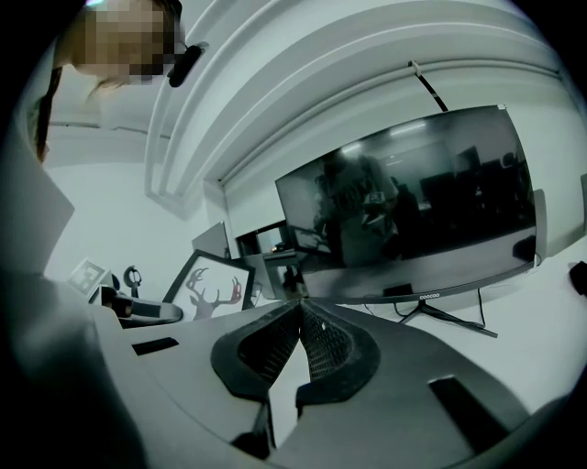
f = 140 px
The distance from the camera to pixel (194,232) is 133.8 centimetres.
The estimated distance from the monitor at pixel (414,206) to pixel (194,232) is 178.5 centimetres.
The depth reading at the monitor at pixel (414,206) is 20.6 centimetres.
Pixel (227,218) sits 124.7 centimetres from the camera.
